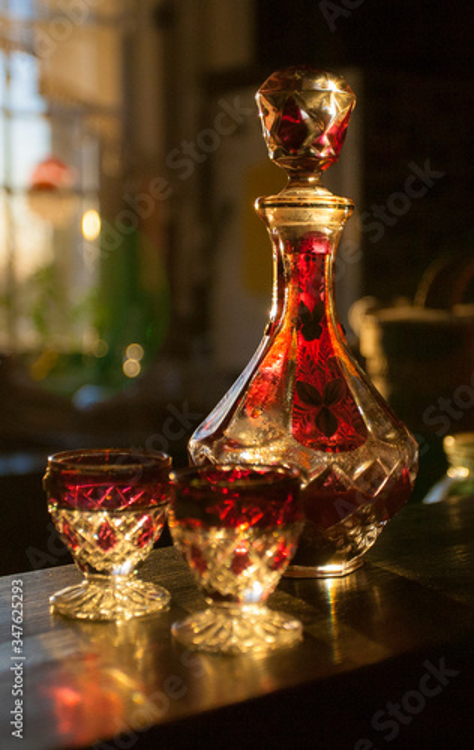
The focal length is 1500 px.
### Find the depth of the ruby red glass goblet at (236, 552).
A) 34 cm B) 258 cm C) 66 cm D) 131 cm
C) 66 cm

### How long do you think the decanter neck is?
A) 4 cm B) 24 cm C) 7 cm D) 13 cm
C) 7 cm

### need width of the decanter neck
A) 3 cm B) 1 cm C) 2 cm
A) 3 cm

